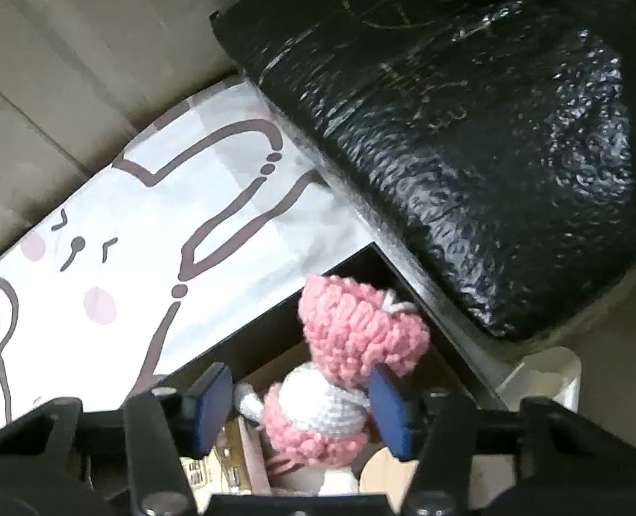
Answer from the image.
A straight line from the pink doll at x=343, y=375 to point x=452, y=75 would be 16.8 centimeters long.
The camera depth at point x=614, y=27 is 20.5 centimeters.
Measured from the camera, the pink doll at x=343, y=375 is 20.2 centimeters away.
Point x=303, y=266 appears at a camera distance of 30.1 centimeters.
Seen from the camera, point x=120, y=157 lies at a depth of 41.2 centimeters.
Looking through the camera, point x=436, y=152 is about 21.8 centimeters away.
Given point x=538, y=456 and point x=452, y=75, the farther one from the lens is point x=452, y=75.
